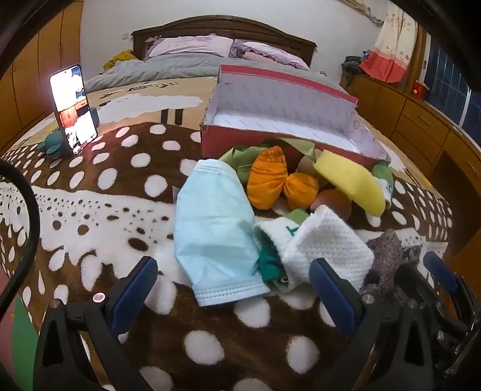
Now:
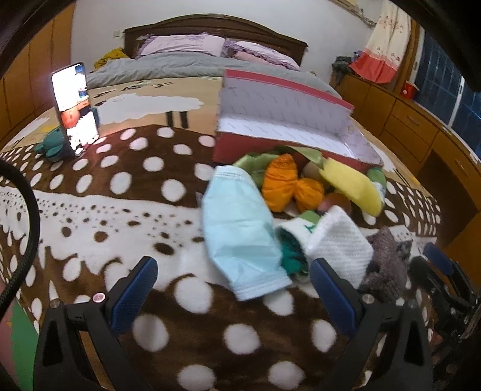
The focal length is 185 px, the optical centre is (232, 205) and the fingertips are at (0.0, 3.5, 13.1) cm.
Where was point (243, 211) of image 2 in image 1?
[219, 207]
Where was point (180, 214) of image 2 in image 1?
[158, 210]
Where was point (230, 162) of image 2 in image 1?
[216, 157]
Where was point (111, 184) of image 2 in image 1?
[99, 180]
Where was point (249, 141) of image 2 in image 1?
[237, 134]
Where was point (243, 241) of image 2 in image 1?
[213, 240]
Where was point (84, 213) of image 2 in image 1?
[73, 208]
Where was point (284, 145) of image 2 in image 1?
[275, 138]
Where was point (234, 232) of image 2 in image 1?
[205, 229]
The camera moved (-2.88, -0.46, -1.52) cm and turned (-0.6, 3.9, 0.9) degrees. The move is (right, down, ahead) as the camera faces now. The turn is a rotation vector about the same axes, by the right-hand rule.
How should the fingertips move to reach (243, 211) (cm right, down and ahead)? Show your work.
In image 1: (219, 207)
Lens distortion: small
Corrected for the turn = (219, 207) rotated by (0.6, -3.9, -0.9) degrees = (206, 205)
Disparity in x = 206 - 243 = -37 px
Pixels from centre = 206 - 232 = -26 px
Depth = (focal length * move right - pixels from centre * move ahead) / disparity = (185 * (-2.88) - (-26) * (-1.52)) / (-37) = (-532.8 - 39.52) / (-37) = -572.32 / (-37) = 15.5 cm
Right of the camera = (x - centre x) * depth / focal length = (243 - 232) * 15.5 / 185 = 0.9 cm
Down from the camera = (y - centre y) * depth / focal length = (211 - 205) * 15.5 / 185 = 0.5 cm
From the fingertips = (right, down, depth) - fingertips = (0.9, 0.5, 15.5) - (0.0, 3.5, 13.1) = (0.9, -3.0, 2.4) cm
Would closing now pinch that exact spot? no
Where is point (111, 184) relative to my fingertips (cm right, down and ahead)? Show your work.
In image 1: (99, 180)
Lens distortion: too large to triangulate
Depth by eye ~ 17.6 cm
Right of the camera ~ -13.7 cm
Down from the camera ~ -2.4 cm
From the fingertips = (right, down, depth) - fingertips = (-13.7, -2.4, 17.6) - (0.0, 3.5, 13.1) = (-13.7, -5.9, 4.5) cm
Would closing now pinch that exact spot? no
